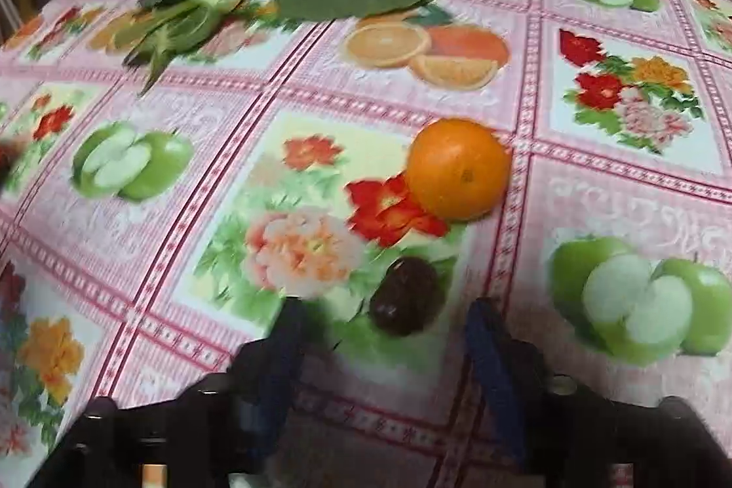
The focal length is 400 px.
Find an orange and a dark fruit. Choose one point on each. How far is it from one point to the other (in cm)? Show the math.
Orange: pixel (457, 172), depth ≈ 12.5 cm
Dark fruit: pixel (405, 300), depth ≈ 11.4 cm
Gap across the image ≈ 4.1 cm
Depth gap = 12.5 - 11.4 = 1.1 cm
Straight-line distance = √(gap across the image² + depth gap²) = √(4.1² + 1.1²) = 4.2 cm
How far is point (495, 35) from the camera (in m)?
0.21
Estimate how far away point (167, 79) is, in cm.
20.4
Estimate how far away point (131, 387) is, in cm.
11.2
